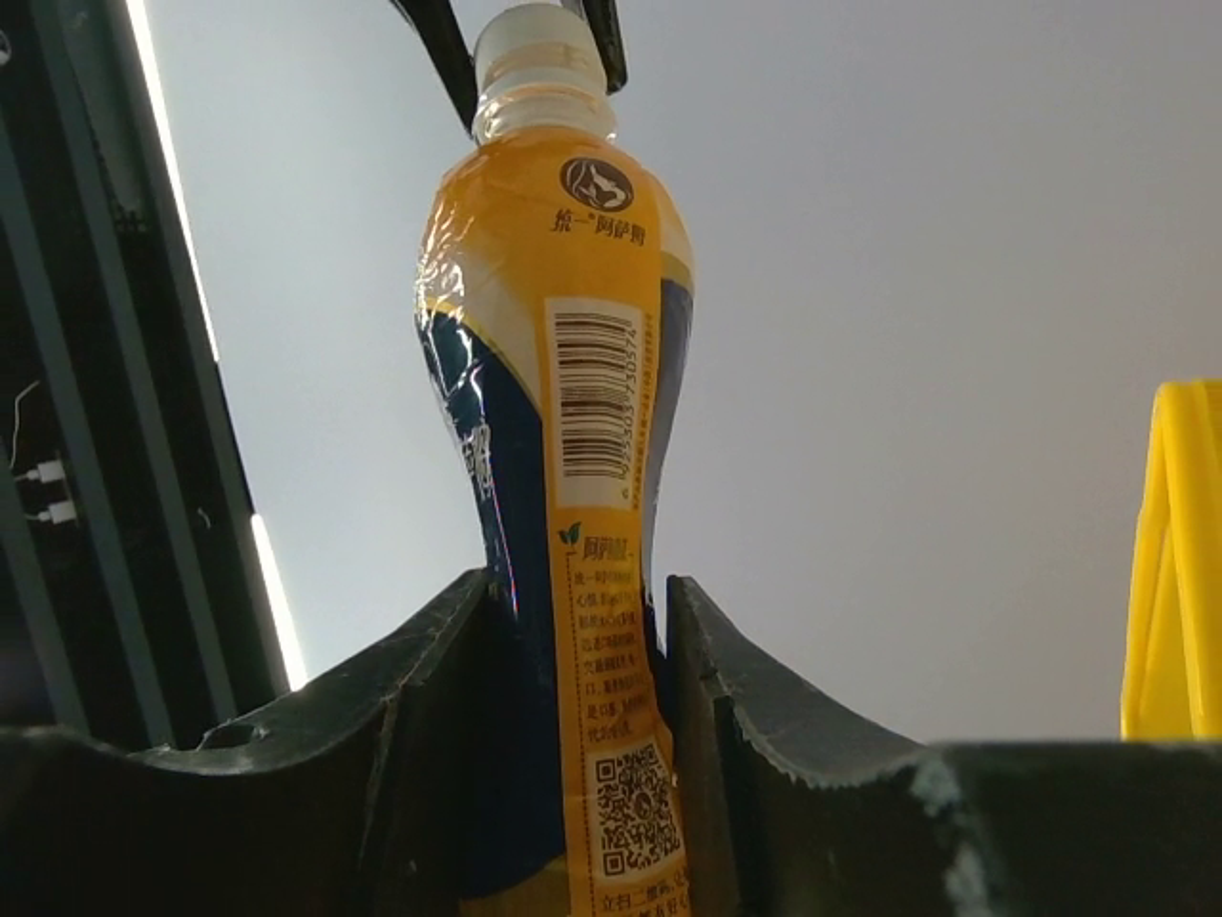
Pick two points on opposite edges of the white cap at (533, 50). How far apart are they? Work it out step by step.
True size ≈ 2.6 cm
Edges: (476, 51), (596, 49)
Size in the image = √((596 - 476)² + (51 - 49)²) = 120 px
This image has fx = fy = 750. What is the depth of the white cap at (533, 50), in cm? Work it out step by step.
Depth = focal length × true size / size in the image = 750 × 2.6 / 120 = 16.2 cm
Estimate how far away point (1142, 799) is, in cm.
3.2
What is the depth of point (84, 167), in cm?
86.3
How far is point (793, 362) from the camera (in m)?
0.595
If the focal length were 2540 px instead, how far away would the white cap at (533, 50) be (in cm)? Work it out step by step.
Depth = focal length × true size / size in the image = 2540 × 2.6 / 120 = 55.0 cm
